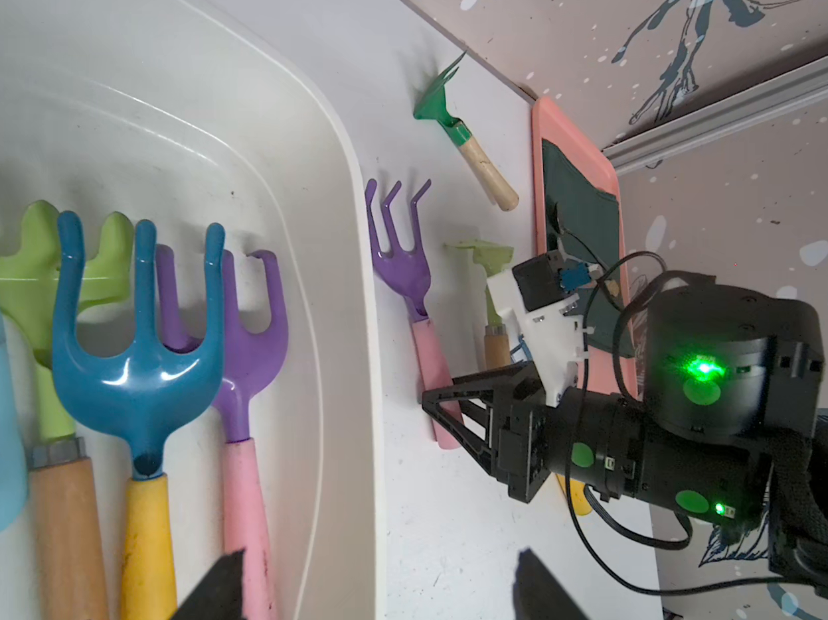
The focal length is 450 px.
Input: alignment move for the white tub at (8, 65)?
Output: The move is 17.3 centimetres left and 9.2 centimetres up.
Input: how far ahead along the gripper direction is the white tub
Output: The white tub: 17.4 centimetres.
